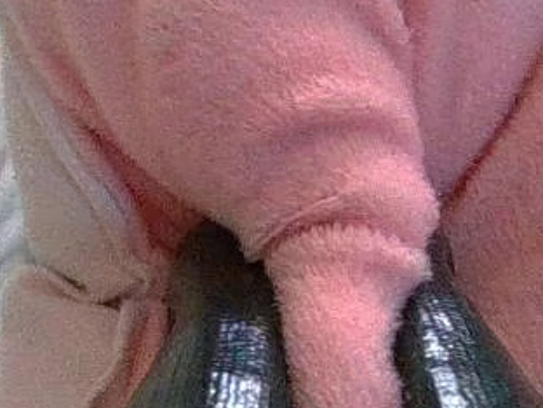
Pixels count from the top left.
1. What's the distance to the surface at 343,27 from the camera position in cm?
7.4 cm.
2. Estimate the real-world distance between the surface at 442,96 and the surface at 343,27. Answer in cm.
2.3 cm.
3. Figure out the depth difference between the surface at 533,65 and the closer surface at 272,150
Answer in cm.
2.7 cm.
